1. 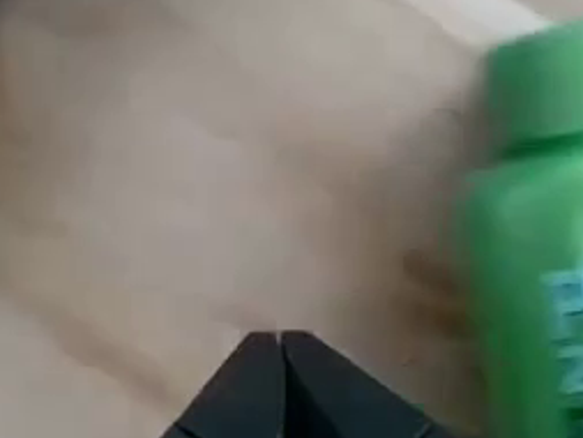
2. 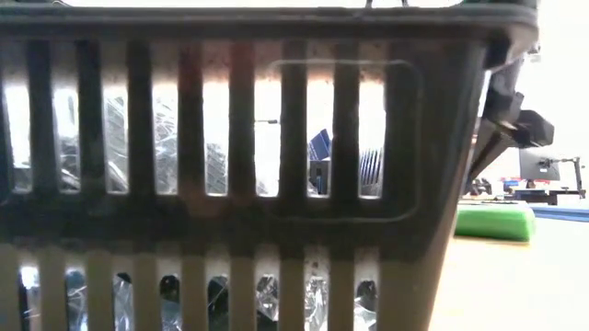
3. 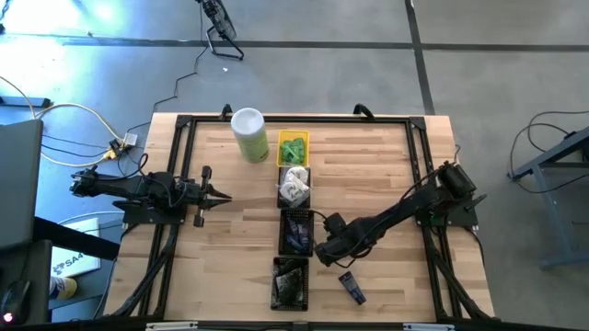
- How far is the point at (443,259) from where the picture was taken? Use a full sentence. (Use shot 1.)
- Looking through the camera, the point at (443,259) is about 14 cm away.
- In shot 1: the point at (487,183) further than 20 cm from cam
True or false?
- False
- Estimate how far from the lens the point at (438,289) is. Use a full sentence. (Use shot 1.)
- The distance from the camera to the point at (438,289) comes out to 14 cm.
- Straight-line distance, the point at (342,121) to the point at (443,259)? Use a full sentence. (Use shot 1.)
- Measured in 3D, the distance from the point at (342,121) to the point at (443,259) is 3 cm.
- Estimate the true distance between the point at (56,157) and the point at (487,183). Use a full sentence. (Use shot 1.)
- Measured in 3D, the distance from the point at (56,157) to the point at (487,183) is 7 cm.
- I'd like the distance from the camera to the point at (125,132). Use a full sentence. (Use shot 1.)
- The picture puts the point at (125,132) at a depth of 13 cm.
